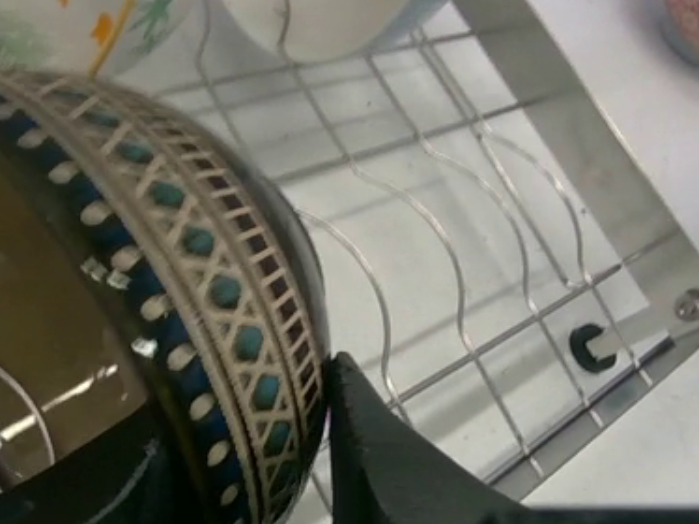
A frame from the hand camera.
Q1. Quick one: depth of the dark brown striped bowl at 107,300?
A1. Approx. 9.4 cm

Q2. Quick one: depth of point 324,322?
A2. Approx. 12.8 cm

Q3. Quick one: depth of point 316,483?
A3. Approx. 25.1 cm

